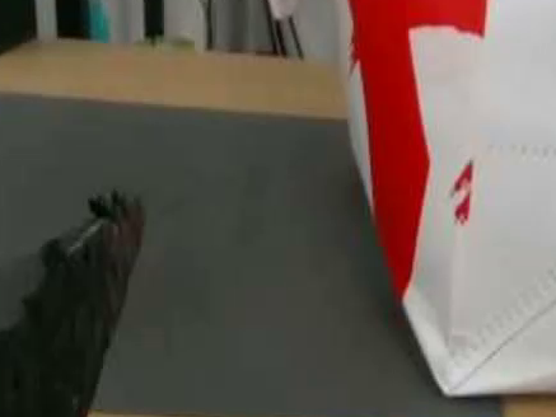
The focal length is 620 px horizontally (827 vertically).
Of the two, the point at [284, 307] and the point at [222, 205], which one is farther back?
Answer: The point at [222, 205]
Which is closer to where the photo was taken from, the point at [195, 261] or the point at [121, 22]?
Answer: The point at [195, 261]
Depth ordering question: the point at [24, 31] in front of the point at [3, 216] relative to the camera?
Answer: No
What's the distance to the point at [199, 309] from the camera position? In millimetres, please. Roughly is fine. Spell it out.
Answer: Three hundred eighty-one millimetres
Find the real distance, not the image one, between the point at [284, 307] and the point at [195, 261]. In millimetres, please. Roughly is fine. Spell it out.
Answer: Seventy-five millimetres
